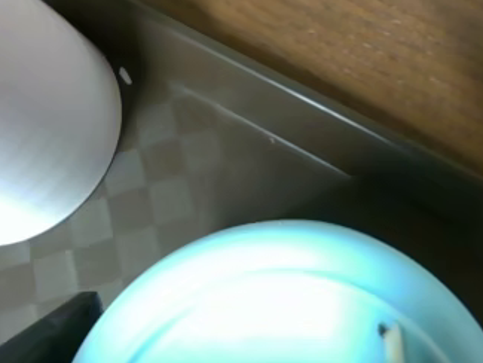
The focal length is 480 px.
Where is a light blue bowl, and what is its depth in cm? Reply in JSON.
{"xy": [235, 341], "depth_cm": 6.9}
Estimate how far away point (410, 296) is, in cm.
6.7
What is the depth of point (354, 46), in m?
0.159
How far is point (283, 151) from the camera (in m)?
0.147
